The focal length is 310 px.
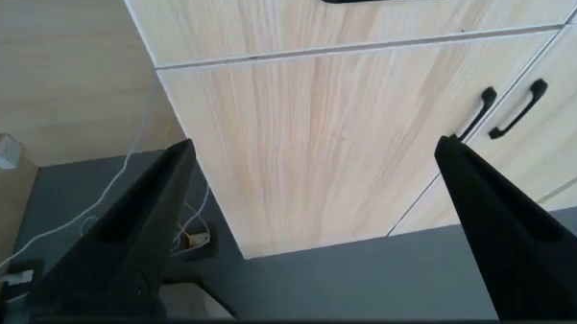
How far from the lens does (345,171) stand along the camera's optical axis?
0.616 meters

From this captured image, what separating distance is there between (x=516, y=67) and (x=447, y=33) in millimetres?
150

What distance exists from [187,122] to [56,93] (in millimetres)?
722

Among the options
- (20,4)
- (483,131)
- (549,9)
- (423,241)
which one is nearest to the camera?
(549,9)

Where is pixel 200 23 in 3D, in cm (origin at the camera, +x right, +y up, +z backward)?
(-8.2, 12.9, -29.2)

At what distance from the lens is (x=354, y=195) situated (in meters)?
0.720

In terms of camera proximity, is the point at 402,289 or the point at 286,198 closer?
the point at 286,198

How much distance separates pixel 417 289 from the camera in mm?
954

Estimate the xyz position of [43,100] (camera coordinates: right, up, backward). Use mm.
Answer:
(-707, 179, -912)

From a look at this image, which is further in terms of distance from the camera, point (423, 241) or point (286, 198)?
point (423, 241)

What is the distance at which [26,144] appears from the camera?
1.056 m

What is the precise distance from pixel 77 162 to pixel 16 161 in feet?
0.562

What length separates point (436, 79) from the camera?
432mm

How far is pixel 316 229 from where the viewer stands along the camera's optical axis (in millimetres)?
867

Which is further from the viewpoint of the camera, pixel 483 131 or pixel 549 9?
pixel 483 131

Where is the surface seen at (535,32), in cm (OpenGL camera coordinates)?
(31.7, 16.7, -39.2)

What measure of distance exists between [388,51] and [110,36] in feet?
2.341

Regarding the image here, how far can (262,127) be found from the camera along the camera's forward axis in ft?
1.510

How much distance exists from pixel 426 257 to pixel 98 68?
1121 mm

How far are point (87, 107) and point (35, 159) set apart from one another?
372 mm

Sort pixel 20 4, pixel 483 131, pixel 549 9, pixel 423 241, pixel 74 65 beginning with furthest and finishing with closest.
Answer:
pixel 423 241 → pixel 74 65 → pixel 20 4 → pixel 483 131 → pixel 549 9

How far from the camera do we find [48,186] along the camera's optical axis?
115.0 centimetres

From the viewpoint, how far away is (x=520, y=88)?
474 mm
